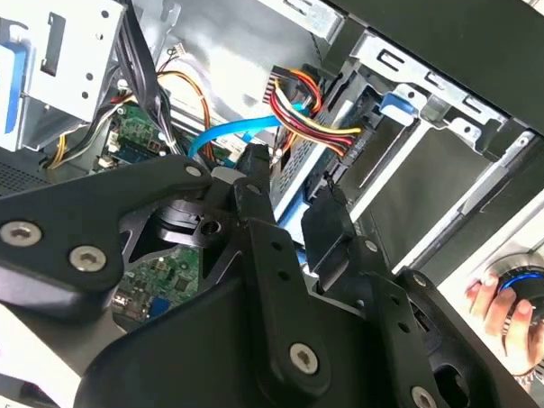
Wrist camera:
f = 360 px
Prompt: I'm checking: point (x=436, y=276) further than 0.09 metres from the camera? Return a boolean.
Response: true

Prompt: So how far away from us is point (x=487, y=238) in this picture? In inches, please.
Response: 7.7 inches

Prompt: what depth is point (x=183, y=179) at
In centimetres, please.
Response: 10.2 centimetres

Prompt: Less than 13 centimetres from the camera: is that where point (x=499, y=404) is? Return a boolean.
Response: true

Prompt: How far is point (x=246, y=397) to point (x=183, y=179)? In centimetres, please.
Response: 6.2 centimetres

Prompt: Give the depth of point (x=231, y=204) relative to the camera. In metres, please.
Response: 0.113 metres

